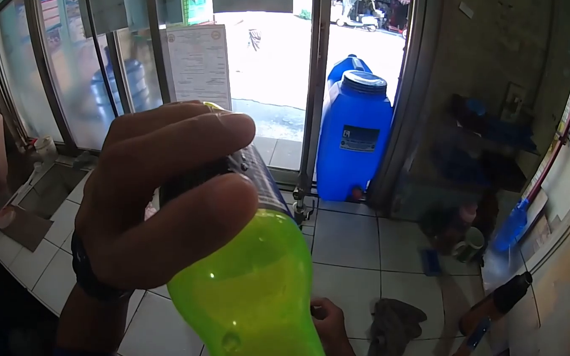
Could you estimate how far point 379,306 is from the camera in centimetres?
55.1

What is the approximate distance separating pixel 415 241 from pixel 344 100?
19.28 inches

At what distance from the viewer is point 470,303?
1.798 feet

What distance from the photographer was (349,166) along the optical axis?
0.747 m

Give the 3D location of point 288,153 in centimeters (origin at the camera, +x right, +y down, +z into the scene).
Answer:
(1.5, -10.1, 107.1)

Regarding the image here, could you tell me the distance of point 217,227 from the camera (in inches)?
2.54

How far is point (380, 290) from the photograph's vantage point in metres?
0.613

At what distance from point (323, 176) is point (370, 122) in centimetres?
24.5

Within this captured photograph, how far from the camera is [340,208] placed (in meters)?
0.861

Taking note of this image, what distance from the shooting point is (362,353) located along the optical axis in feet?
1.590

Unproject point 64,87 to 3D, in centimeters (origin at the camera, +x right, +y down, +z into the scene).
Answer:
(-156.3, -66.1, 127.0)

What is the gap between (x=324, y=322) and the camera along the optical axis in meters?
0.490

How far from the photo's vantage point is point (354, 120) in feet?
2.074

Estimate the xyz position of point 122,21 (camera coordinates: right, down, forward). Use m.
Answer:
(-0.472, -0.471, 0.554)
